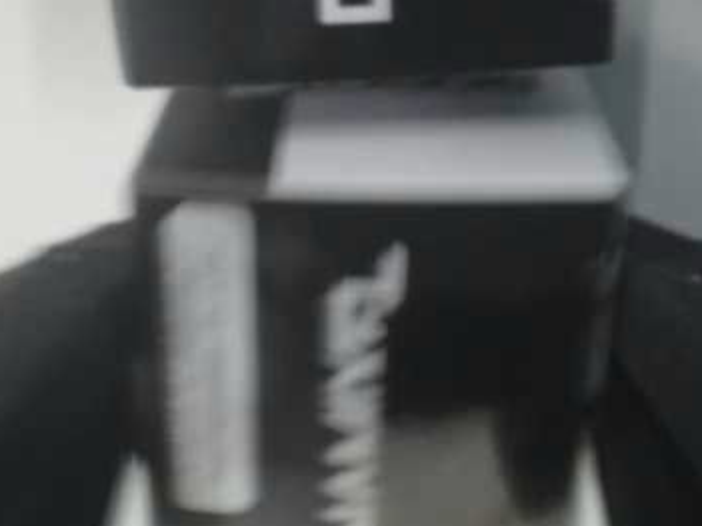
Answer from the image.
- Please verify whether the lens is less than 0.05 m from the black box near (371, 391). Answer yes or no.
- no
- From where this photo was taken, how far away is point (453, 357)? Roughly is fine.
- 0.12 m
- Could you work out the distance between the black box near (371, 391) and point (107, 451)? Roughly is fine.
- 0.03 m
